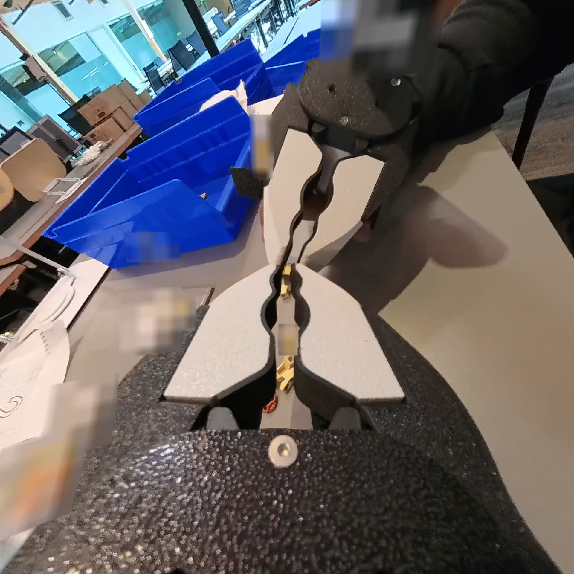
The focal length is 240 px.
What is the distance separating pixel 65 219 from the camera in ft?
1.230

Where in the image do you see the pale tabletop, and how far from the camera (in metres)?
[465, 310], 0.162 metres

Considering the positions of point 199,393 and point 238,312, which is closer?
point 199,393

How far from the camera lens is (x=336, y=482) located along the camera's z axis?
0.045 metres

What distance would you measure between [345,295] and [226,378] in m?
0.057

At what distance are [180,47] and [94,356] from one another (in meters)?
5.069

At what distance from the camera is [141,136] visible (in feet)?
6.829

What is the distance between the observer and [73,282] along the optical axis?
0.460 metres

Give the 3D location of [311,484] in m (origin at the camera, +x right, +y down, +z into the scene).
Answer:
(0.004, 0.036, 0.045)

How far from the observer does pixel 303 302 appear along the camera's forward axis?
97 mm

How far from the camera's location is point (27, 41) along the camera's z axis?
4497 mm

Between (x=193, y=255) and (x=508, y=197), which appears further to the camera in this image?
(x=193, y=255)

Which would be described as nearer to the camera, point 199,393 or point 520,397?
point 199,393

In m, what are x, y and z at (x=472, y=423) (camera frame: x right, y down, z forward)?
(0.044, 0.033, 0.058)

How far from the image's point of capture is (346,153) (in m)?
0.168

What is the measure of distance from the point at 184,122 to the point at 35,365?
41.9 cm

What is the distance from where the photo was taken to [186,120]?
15.06 inches

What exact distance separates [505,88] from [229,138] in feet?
1.138
